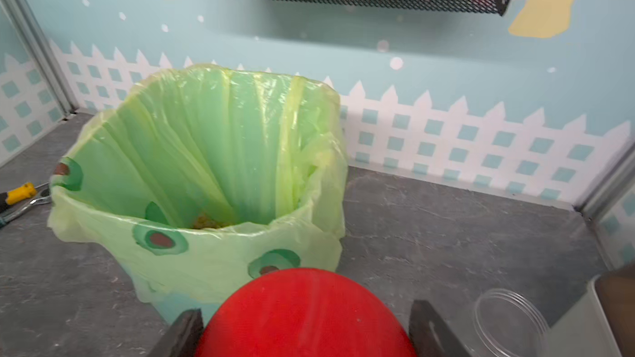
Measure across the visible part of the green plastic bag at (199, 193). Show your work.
Physical size ≈ 22.0 cm
Edge pixels: (51, 187), (342, 200)
Size in pixels = √((342 - 51)² + (200 - 187)²) = 291 px
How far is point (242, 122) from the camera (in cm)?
37.5
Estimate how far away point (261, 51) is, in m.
0.601
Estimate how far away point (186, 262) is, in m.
0.222
